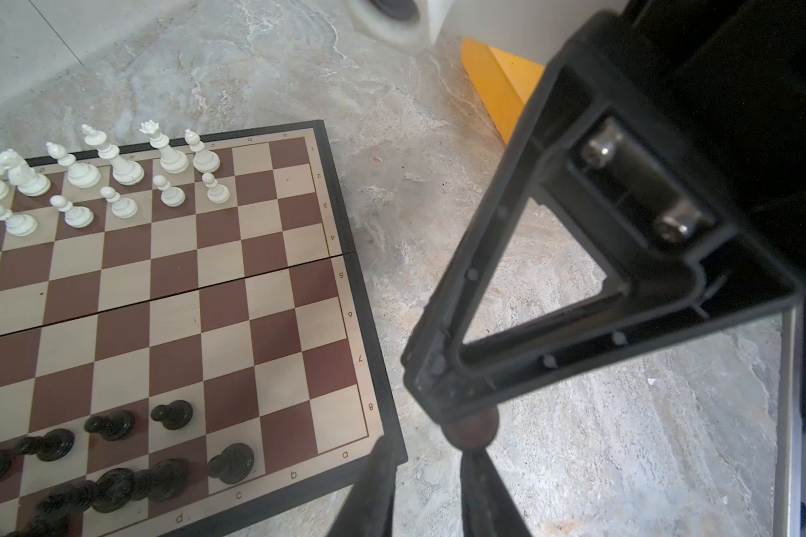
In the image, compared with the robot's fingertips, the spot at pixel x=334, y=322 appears higher.
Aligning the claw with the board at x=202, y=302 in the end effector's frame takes 15.7 centimetres left and 4.1 centimetres down.
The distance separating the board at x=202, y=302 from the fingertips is 21.4 centimetres.
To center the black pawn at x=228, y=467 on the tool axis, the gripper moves 11.2 centimetres left and 9.6 centimetres down.
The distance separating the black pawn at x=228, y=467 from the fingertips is 15.9 centimetres.
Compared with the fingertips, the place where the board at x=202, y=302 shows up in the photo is higher.
